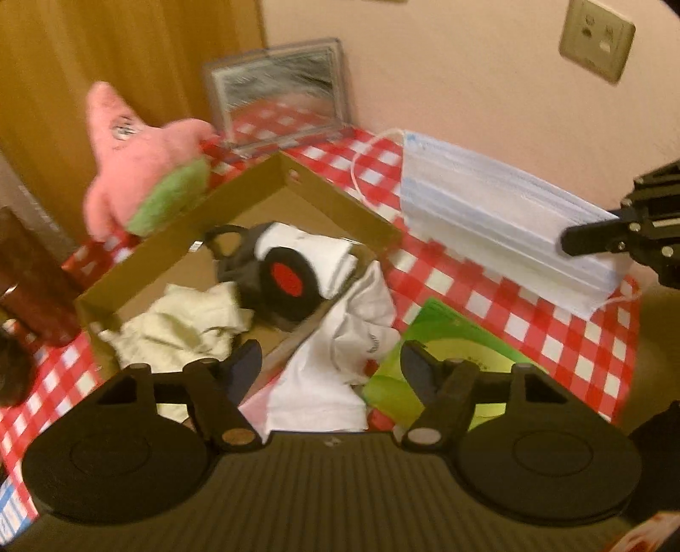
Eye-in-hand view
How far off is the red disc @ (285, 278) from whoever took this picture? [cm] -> 32.4 centimetres
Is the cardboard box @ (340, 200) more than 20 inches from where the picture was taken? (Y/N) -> N
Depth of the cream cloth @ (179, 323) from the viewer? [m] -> 0.292 metres
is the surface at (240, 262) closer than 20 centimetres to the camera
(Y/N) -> N
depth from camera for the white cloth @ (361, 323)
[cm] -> 25.6 centimetres
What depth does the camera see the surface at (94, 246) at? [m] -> 0.423 metres
